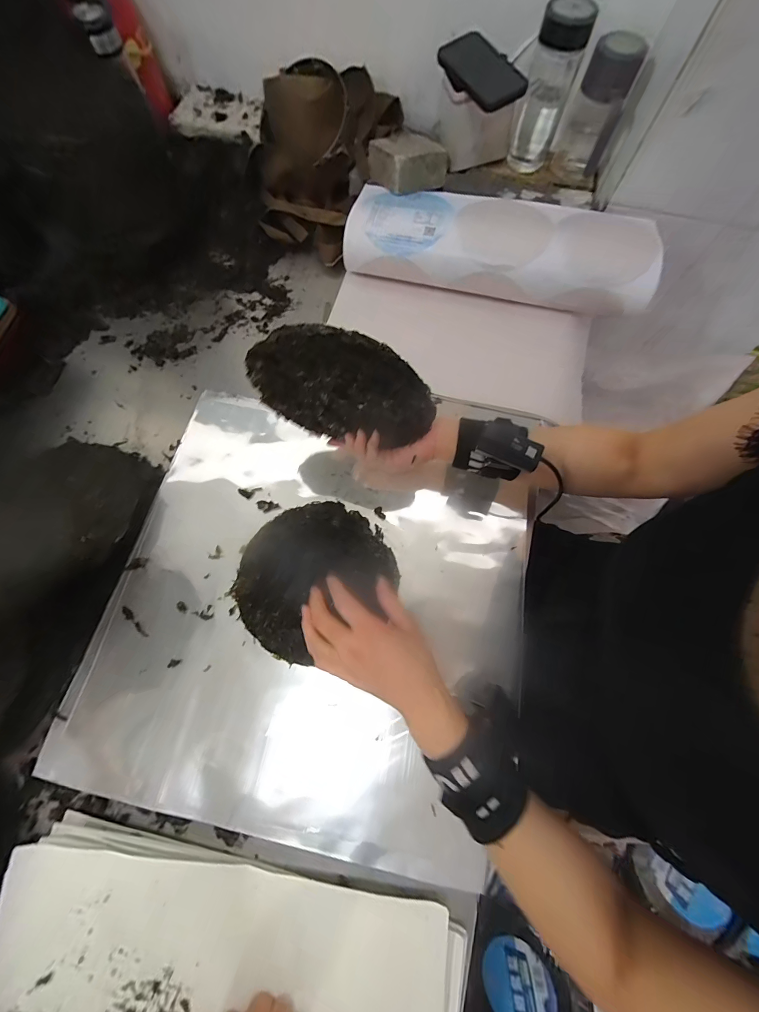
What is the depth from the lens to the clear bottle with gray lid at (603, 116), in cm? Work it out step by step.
Edge pixels: (630, 31), (563, 185)
Real span across the line of sight ≈ 29.8 cm
Apparent span = √((630 - 563)² + (185 - 31)²) = 168 px
Focal length ≈ 350 px
Depth = focal length × real span / apparent span = 350 × 29.8 / 168 = 62.1 cm
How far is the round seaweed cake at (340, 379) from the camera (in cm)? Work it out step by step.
Edge pixels: (252, 346), (430, 428)
Real span across the line of sight ≈ 21.0 cm
Apparent span = √((430 - 252)² + (428 - 346)²) = 196 px
Depth = focal length × real span / apparent span = 350 × 21.0 / 196 = 37.5 cm
